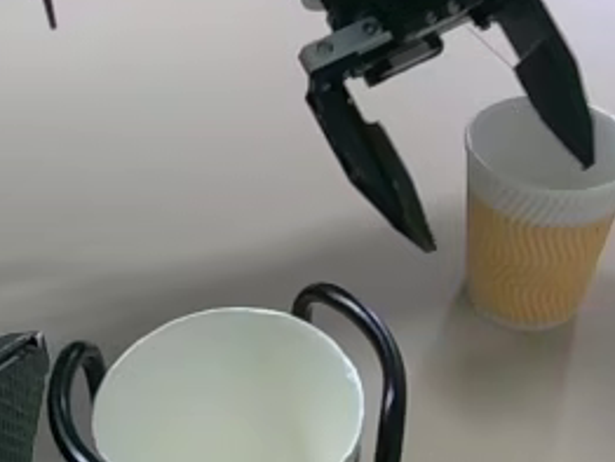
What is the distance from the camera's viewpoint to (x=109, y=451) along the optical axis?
232mm

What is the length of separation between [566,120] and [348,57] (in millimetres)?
94

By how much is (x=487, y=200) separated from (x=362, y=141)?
67 mm

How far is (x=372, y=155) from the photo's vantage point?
1.146 feet

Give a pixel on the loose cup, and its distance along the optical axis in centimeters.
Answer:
[541,212], 37.2 centimeters

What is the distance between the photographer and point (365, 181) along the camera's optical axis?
354 mm

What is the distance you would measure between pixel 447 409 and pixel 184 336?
0.507 ft

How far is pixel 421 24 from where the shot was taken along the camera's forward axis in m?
0.339

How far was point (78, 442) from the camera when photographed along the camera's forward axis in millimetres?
207

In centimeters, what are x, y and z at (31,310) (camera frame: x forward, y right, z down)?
(42.2, -12.6, 3.7)

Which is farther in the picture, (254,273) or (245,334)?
(254,273)

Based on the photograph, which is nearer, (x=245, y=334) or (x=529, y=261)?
(x=245, y=334)

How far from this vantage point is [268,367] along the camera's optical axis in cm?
26.0

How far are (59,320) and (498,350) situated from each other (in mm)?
194

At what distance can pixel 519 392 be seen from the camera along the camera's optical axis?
0.380 metres

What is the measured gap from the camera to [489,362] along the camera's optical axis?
393mm

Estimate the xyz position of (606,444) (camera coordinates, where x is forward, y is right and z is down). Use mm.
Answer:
(359, 115, 83)
